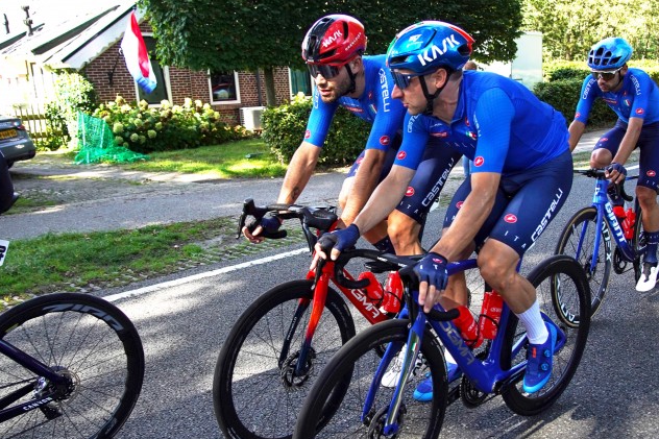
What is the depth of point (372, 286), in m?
3.63
